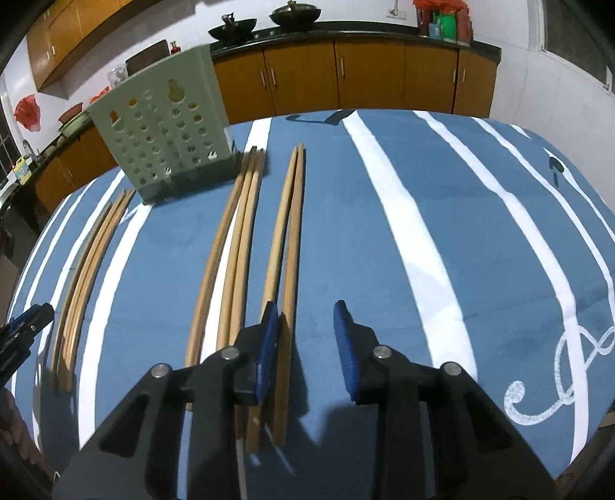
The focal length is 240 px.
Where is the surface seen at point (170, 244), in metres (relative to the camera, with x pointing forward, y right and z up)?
(0.181, -0.117, 0.006)

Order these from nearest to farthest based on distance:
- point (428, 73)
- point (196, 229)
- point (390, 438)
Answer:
point (390, 438), point (196, 229), point (428, 73)

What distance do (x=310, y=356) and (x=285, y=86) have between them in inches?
53.32

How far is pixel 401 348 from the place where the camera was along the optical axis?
0.112 meters

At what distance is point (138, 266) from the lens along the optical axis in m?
0.170

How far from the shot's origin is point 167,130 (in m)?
0.171

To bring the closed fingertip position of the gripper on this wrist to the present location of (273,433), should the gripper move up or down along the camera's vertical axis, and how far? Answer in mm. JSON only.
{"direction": "down", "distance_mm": 54}

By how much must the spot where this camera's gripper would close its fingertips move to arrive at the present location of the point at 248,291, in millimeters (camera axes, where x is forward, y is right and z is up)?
(16, -37, 11)

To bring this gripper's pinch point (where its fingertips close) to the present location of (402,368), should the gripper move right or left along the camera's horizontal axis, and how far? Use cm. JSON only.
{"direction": "right", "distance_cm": 3.1}

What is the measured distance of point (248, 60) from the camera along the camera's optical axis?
3.003 feet

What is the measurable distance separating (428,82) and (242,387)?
5.298ft

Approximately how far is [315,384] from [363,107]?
1.462 m

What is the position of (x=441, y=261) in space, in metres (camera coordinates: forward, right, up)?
(0.141, 0.092, -0.007)

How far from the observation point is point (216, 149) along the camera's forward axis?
0.203 m

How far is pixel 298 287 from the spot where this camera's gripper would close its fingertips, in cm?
2.1

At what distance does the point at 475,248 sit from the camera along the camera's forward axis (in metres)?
0.143

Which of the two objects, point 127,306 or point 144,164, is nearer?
point 127,306

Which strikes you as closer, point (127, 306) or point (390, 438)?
point (390, 438)

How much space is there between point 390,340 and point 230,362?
0.085 m

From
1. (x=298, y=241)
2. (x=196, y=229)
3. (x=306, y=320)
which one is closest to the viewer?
(x=306, y=320)

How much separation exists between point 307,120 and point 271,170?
136 mm

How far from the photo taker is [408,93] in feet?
3.587

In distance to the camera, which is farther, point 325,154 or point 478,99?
point 478,99

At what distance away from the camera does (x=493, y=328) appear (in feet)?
0.347

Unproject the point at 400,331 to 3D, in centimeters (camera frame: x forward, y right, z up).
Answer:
(11.7, 5.2, -4.4)

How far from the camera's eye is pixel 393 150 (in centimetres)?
23.2

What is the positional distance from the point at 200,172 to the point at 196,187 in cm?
1.9
